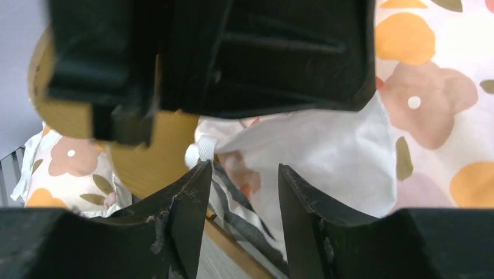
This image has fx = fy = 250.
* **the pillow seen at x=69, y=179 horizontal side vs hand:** left
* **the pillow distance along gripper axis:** 8cm
